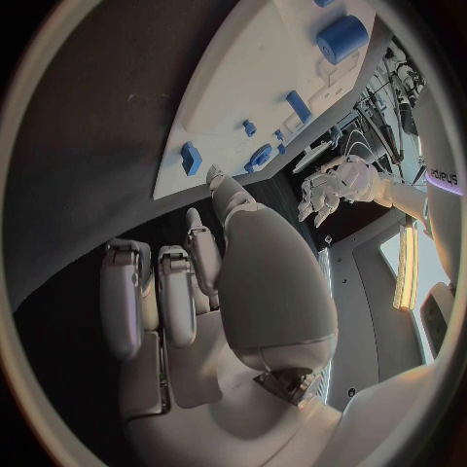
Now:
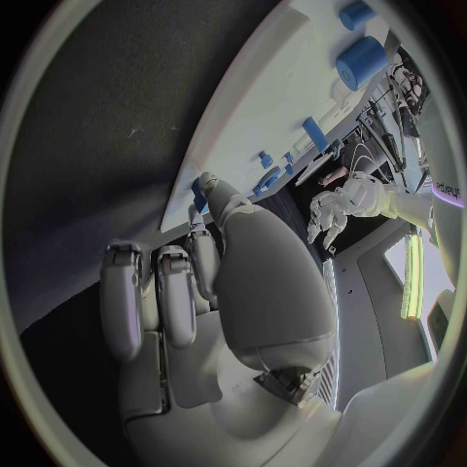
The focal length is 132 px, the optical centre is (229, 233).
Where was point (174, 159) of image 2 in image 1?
[164, 124]
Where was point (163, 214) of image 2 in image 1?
[155, 180]
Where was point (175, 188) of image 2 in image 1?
[165, 153]
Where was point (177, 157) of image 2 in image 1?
[167, 122]
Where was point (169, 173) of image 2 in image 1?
[160, 138]
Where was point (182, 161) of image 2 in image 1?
[171, 126]
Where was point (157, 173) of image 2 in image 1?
[149, 137]
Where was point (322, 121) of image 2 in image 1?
[312, 100]
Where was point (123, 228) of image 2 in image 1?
[117, 191]
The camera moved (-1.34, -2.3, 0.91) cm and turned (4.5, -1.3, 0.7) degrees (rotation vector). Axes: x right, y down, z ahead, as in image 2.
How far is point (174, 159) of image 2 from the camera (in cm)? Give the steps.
Match in image 1: (164, 124)
Lens distortion: too large to triangulate
Estimated depth ≈ 9.2 cm
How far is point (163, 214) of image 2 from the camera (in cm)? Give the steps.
Match in image 1: (155, 180)
Lens distortion: too large to triangulate
Estimated depth ≈ 15.6 cm
